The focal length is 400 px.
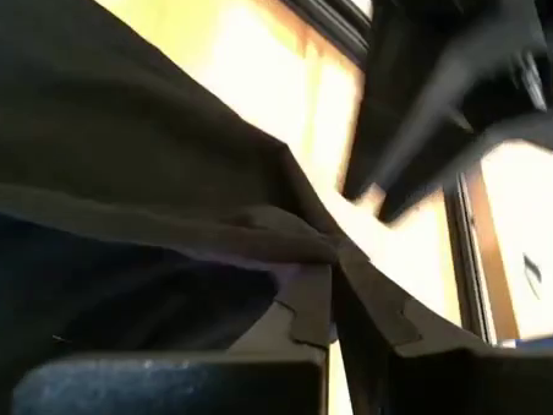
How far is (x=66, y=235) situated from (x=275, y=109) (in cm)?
20.3

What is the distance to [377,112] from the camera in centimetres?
14.2

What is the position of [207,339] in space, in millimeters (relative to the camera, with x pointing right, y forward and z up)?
(-38, 218, -72)

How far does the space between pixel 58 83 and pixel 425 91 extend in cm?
19.6

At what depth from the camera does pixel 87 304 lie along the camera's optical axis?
7.54 inches

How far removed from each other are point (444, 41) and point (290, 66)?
0.267 m

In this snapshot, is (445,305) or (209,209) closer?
(209,209)

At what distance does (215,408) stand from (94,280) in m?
0.182

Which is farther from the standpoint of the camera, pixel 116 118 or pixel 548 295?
pixel 548 295

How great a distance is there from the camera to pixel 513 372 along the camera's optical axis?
33mm

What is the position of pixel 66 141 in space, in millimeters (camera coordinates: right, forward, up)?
(-112, 215, 35)

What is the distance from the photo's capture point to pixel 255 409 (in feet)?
0.115

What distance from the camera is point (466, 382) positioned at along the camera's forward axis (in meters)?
0.038

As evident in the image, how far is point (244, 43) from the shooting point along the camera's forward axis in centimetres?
34.2

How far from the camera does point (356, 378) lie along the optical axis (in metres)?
0.078

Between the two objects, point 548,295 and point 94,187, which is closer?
point 94,187

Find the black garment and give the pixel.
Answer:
[306, 236]

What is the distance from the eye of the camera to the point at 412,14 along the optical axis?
0.129m
